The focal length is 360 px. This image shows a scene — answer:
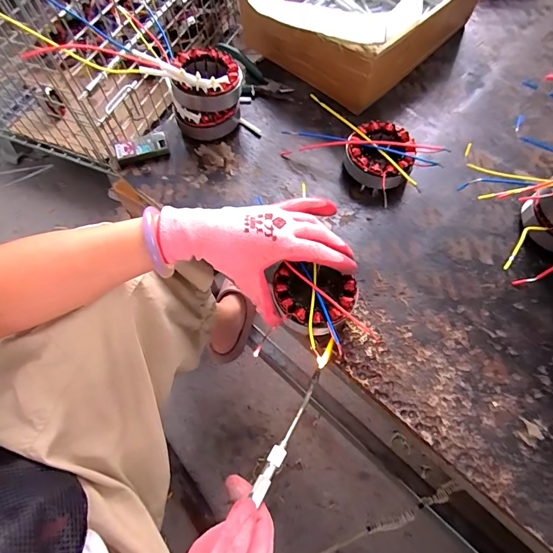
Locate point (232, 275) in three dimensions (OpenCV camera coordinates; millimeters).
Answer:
(-43, -1, 359)

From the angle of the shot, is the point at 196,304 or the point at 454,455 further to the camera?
the point at 196,304

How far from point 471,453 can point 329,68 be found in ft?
1.596

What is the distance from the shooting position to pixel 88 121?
902 mm

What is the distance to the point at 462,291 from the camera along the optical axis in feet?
1.323

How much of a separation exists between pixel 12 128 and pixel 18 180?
162 millimetres

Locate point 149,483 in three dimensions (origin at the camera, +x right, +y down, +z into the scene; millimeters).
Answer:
(-147, 239, 425)

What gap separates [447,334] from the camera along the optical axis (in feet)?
1.263

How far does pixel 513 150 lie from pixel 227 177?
1.295ft

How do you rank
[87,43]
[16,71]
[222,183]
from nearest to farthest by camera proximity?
[222,183], [87,43], [16,71]

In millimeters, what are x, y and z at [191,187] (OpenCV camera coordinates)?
(-108, -114, 463)

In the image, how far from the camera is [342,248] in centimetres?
36.6

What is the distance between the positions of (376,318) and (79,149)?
3.396 feet

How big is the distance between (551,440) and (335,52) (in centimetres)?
49.2

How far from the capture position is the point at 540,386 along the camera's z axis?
0.360 m

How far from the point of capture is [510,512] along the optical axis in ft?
1.023

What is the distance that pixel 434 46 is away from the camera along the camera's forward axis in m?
0.553

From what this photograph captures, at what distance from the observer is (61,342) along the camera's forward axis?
35.9 centimetres

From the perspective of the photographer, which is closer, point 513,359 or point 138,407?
point 513,359

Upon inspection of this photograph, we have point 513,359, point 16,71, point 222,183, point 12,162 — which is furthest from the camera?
point 12,162

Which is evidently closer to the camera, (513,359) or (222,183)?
(513,359)

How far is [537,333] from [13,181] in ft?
4.736

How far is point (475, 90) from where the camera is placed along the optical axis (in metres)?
0.538
